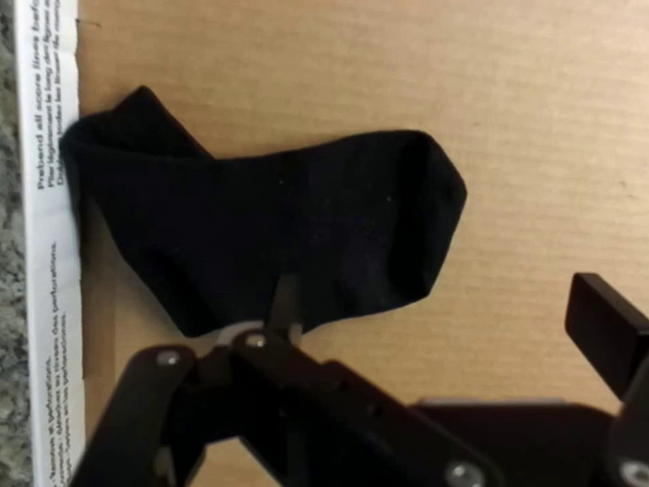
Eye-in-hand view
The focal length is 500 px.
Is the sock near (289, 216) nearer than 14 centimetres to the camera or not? no
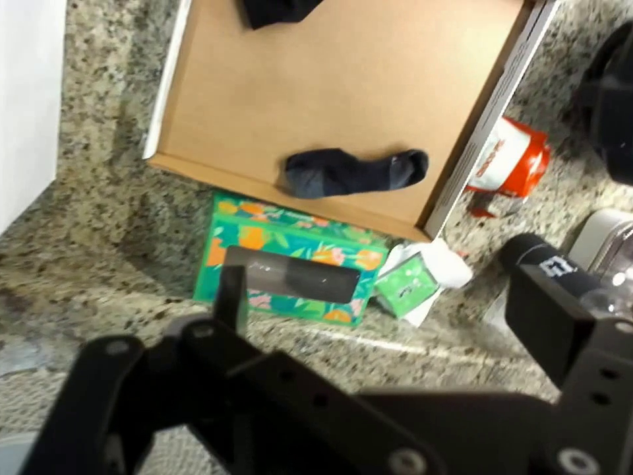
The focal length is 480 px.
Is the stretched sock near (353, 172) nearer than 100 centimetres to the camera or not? yes
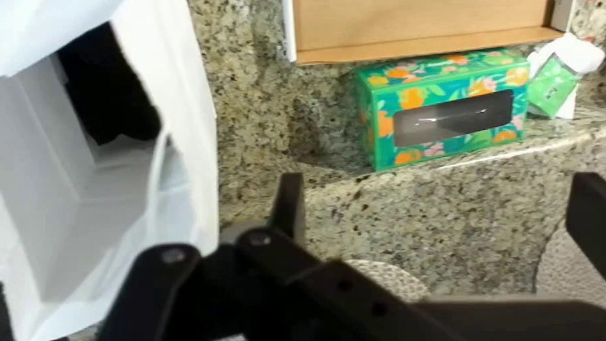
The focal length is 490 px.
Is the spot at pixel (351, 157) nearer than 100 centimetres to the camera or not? yes
